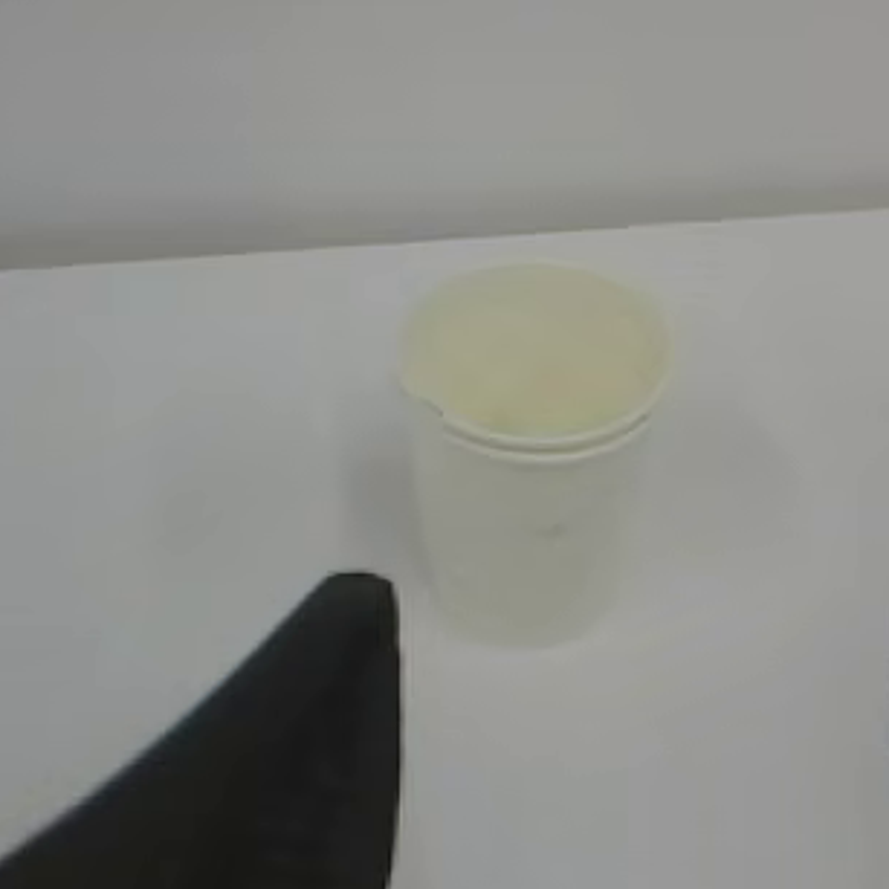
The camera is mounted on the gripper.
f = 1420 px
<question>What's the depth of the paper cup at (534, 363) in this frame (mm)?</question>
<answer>394 millimetres</answer>
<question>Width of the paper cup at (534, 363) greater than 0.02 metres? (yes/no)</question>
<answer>Yes</answer>
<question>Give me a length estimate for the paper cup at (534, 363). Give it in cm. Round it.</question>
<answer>10 centimetres</answer>
